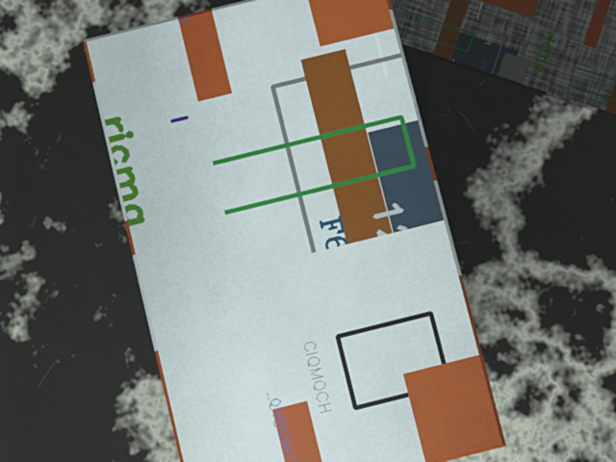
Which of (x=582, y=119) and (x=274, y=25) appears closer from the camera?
(x=274, y=25)

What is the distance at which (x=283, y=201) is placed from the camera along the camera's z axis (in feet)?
0.564

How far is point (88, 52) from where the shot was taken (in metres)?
0.175

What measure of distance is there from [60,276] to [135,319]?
0.105 ft

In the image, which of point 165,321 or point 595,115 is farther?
point 595,115

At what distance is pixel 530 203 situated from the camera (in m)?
0.321

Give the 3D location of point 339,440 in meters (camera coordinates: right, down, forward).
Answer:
(0.006, 0.041, 0.168)

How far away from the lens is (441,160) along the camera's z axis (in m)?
0.322

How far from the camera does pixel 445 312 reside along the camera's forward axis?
17.0 cm

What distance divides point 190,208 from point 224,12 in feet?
0.133

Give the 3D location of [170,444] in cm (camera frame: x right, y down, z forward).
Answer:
(-5.0, 7.8, 31.5)

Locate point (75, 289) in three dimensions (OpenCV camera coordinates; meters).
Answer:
(-0.086, 0.021, 0.320)

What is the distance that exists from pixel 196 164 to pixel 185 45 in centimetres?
2.4

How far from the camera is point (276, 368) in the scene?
0.556ft

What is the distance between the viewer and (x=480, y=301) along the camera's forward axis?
318 millimetres

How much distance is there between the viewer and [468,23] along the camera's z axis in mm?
1200

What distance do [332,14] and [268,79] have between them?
0.061 feet

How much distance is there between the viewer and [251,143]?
17.3 cm

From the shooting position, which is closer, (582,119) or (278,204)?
(278,204)

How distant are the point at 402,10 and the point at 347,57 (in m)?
1.071

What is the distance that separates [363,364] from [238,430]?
0.028 m
